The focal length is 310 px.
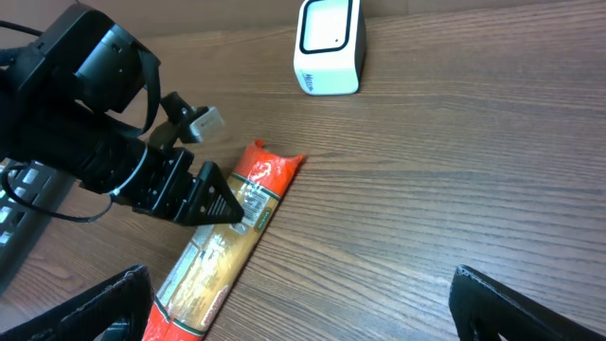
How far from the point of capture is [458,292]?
3.55 inches

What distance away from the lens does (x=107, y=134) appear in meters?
0.260

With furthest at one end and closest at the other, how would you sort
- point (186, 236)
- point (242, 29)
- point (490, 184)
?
point (242, 29) → point (186, 236) → point (490, 184)

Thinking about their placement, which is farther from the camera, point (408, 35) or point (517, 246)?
point (408, 35)

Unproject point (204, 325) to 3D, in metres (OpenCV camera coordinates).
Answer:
(-0.110, 0.181, 0.354)

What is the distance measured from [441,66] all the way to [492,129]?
0.116m

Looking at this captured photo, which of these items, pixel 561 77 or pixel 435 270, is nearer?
pixel 435 270

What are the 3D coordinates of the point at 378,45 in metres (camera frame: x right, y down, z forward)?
(0.120, -0.189, 0.471)

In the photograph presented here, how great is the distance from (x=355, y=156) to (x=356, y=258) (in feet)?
0.422

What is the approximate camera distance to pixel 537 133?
328 millimetres

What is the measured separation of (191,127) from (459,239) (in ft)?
0.977

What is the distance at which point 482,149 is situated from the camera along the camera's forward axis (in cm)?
34.2

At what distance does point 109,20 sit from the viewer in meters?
0.225

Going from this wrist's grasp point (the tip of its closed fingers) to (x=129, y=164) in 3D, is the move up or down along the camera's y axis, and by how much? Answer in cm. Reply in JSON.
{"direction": "up", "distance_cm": 3.9}

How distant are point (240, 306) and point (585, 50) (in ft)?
1.629

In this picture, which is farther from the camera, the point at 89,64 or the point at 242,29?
the point at 242,29

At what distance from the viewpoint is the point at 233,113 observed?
52.5 cm

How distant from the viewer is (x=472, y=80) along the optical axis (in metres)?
0.383

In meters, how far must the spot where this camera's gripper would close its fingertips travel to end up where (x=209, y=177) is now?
0.222

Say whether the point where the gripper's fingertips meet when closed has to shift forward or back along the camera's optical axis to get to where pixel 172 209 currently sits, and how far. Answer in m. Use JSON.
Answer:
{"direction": "forward", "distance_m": 0.188}

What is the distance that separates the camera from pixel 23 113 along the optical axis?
21.4 cm

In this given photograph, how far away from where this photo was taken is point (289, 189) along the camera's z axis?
1.354ft

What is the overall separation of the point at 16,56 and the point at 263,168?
0.251m

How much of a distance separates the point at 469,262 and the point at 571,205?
0.355 feet

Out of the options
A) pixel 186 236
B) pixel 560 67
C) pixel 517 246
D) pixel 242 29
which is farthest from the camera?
pixel 242 29

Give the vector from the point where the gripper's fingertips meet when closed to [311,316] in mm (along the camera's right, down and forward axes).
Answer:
(13, 124, 234)

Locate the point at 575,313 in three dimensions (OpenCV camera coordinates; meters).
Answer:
(0.228, 0.119, 0.253)
